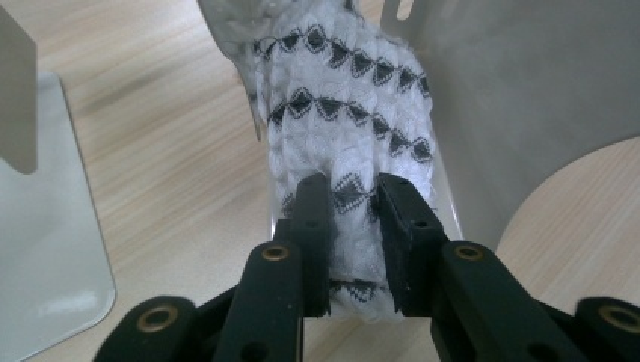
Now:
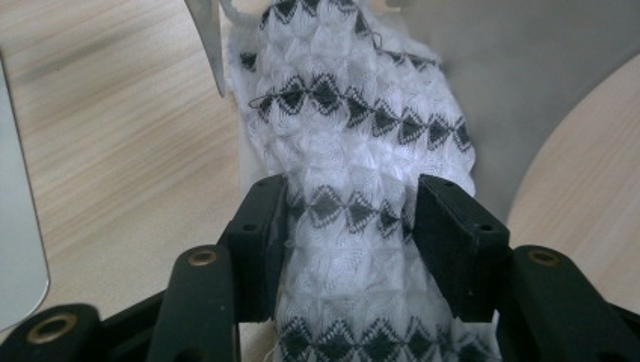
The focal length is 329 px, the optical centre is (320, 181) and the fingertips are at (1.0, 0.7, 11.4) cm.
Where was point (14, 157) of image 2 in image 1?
[80, 183]
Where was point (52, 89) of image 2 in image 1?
[107, 121]
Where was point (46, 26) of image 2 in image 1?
[99, 62]
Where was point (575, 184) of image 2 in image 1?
[559, 220]
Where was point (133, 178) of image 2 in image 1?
[180, 204]
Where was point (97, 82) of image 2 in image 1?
[146, 115]
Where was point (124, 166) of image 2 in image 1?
[172, 193]
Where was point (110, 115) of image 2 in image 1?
[159, 146]
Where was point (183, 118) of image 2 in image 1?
[221, 150]
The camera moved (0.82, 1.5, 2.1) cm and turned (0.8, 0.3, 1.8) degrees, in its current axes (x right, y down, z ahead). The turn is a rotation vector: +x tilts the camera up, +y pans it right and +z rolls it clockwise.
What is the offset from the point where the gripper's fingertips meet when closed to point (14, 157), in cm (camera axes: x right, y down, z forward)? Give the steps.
Match in image 1: (80, 183)
Lens distortion: small
With the camera's turn undone = (80, 183) rotated by (-0.8, -0.3, -1.8) degrees = (78, 195)
Parallax in x = 78 - 14 = 64 px
Pixels from centre = 78 - 320 = -242 px
Depth = (focal length * move right - pixels from centre * move ahead) / parallax = (329 * 0.82 - (-242) * 2.1) / 64 = (269.78 - (-508.2)) / 64 = 777.98 / 64 = 12.2 cm
Right of the camera ≈ -11.5 cm
Down from the camera ≈ -0.9 cm
Offset = (right, down, depth) - fingertips = (-11.5, -0.9, 12.2) - (1.0, 0.7, 11.4) = (-12.5, -1.6, 0.8) cm
If I closed now, would that point be between the fingertips? no
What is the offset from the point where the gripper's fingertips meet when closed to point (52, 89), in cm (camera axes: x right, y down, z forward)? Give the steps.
Match in image 1: (107, 121)
Lens distortion: small
With the camera's turn undone = (107, 121) rotated by (-0.8, -0.3, -1.8) degrees = (103, 132)
Parallax in x = 103 - 52 = 51 px
Pixels from centre = 103 - 320 = -217 px
Depth = (focal length * move right - pixels from centre * move ahead) / parallax = (329 * 0.82 - (-217) * 2.1) / 51 = (269.78 - (-455.7)) / 51 = 725.48 / 51 = 14.2 cm
Right of the camera = (x - centre x) * depth / focal length = (52 - 320) * 14.2 / 329 = -11.6 cm
Down from the camera = (y - centre y) * depth / focal length = (89 - 181) * 14.2 / 329 = -4.0 cm
Offset = (right, down, depth) - fingertips = (-11.6, -4.0, 14.2) - (1.0, 0.7, 11.4) = (-12.6, -4.7, 2.8) cm
If I closed now, would that point be between the fingertips? no
